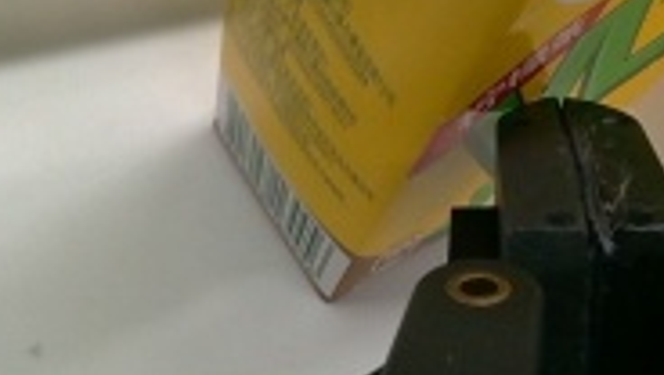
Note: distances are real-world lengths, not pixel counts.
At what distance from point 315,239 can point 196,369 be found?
0.03m

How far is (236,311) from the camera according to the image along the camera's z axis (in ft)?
0.46

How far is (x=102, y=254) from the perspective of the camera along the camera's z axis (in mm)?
141

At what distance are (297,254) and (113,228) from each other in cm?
3.1

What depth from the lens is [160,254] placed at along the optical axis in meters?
0.14

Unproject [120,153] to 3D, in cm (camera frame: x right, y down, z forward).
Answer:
(-3.6, -0.6, 14.8)

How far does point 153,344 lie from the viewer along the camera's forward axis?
136mm

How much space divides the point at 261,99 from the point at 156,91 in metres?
0.04

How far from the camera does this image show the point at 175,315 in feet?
0.45

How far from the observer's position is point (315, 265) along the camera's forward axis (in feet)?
0.45

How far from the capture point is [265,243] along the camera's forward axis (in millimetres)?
145

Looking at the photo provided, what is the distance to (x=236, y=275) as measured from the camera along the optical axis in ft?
0.47

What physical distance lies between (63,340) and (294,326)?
3.6cm

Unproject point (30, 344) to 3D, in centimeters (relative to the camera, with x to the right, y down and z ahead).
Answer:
(-4.6, 2.4, 13.4)

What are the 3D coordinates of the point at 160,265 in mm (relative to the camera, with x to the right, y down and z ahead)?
(-28, 13, 141)

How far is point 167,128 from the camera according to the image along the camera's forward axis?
151mm

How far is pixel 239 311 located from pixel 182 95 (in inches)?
1.68
